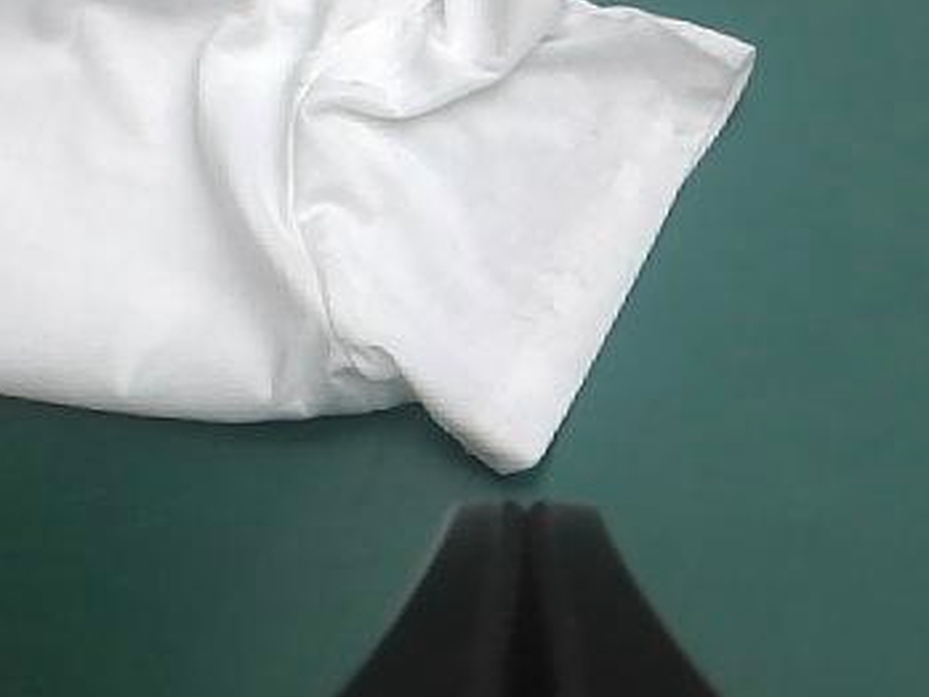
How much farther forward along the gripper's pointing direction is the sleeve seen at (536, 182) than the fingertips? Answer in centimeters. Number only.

34.0

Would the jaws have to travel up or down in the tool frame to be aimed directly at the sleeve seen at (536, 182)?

down

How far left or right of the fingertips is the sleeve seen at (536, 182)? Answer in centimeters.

right 0.7

